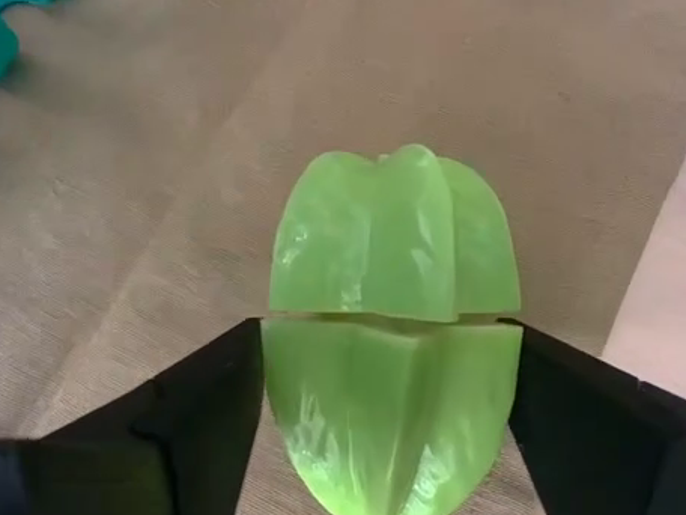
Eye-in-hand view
1. Along the viewing direction, how far away is the point at x=154, y=182? Reply in plain English.
I'd estimate 13.1 cm.
2. Hey, which is nearer the camera, the point at x=133, y=92 or the point at x=283, y=295? Reply in plain English.
Closer: the point at x=283, y=295
3. Find the depth of the point at x=473, y=199. Reply in plain English.
Depth: 9.4 cm.
